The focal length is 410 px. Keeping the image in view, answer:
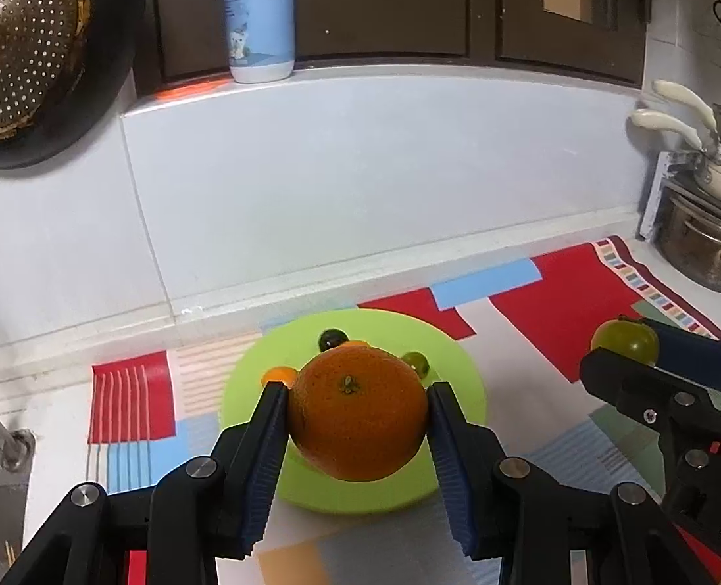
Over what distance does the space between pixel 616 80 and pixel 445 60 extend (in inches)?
13.68

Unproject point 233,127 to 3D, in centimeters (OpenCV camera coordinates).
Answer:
(-10.5, -13.6, 30.4)

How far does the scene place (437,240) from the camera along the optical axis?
0.45 metres

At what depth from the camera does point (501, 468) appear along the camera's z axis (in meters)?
0.07

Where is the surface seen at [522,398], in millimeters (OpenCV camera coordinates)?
(145, 96, 334)

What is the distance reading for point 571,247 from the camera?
0.52m

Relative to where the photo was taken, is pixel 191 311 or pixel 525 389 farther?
pixel 191 311

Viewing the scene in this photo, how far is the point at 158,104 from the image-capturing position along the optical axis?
10.78 inches

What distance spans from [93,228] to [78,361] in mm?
146

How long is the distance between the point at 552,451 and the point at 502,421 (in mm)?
52

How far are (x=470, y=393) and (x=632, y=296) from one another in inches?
12.13

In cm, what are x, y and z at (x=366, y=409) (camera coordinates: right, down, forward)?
(0.1, 2.9, 9.7)

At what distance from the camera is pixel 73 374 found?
344 millimetres

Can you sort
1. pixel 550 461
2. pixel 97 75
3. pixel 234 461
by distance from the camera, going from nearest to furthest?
pixel 234 461 → pixel 97 75 → pixel 550 461

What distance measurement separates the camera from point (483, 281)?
1.531ft

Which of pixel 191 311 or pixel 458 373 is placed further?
pixel 191 311

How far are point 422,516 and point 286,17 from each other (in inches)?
15.84

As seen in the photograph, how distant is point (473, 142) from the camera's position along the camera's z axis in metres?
0.40

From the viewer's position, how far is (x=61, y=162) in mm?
255

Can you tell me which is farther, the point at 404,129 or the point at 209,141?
the point at 404,129

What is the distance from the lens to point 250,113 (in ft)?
0.99

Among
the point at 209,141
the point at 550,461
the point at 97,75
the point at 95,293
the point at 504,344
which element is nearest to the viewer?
the point at 97,75

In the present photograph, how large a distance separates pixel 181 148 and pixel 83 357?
0.769ft
